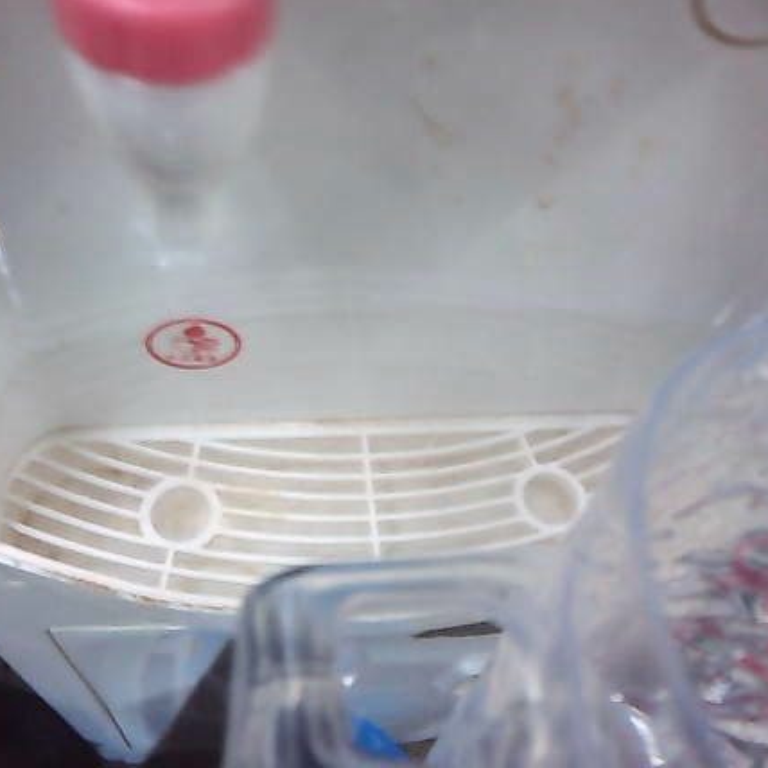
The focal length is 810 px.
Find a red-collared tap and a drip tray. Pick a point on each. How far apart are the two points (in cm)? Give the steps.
Red-collared tap: pixel (162, 13), depth ≈ 8.4 cm
Drip tray: pixel (325, 508), depth ≈ 25.8 cm
Gap in the image plane ≈ 8.8 cm
Depth gap = 25.8 - 8.4 = 17.4 cm
Total distance = √(gap in the image plane² + depth gap²) = √(8.8² + 17.4²) = 19.5 cm
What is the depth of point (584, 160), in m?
0.175
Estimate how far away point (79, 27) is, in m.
0.085
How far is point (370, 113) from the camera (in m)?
0.160
